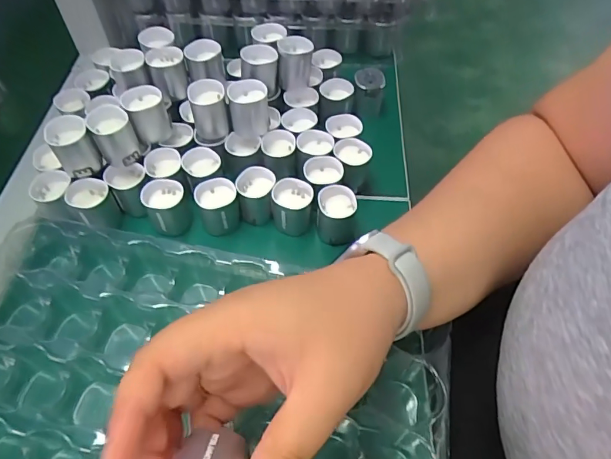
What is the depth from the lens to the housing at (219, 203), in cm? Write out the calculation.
Edges: (210, 179), (228, 234)
Real size across the line of sight ≈ 4.4 cm
Size in the image = √((228 - 210)² + (234 - 179)²) = 58 px
Focal length ≈ 450 px
Distance from the camera = focal length × real size / size in the image = 450 × 4.4 / 58 = 34.1 cm
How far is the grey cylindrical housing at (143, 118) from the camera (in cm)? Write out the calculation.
Edges: (136, 86), (156, 143)
Real size across the line of sight ≈ 4.7 cm
Size in the image = √((156 - 136)² + (143 - 86)²) = 60 px
Distance from the camera = focal length × real size / size in the image = 450 × 4.7 / 60 = 35.2 cm
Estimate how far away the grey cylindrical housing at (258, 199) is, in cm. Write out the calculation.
Edges: (255, 166), (255, 225)
Real size across the line of sight ≈ 4.6 cm
Size in the image = 225 - 166 = 59 px
Distance from the camera = focal length × real size / size in the image = 450 × 4.6 / 59 = 35.1 cm
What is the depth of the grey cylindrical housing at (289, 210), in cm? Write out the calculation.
Edges: (291, 177), (291, 236)
Real size across the line of sight ≈ 4.5 cm
Size in the image = 236 - 177 = 59 px
Distance from the camera = focal length × real size / size in the image = 450 × 4.5 / 59 = 34.3 cm
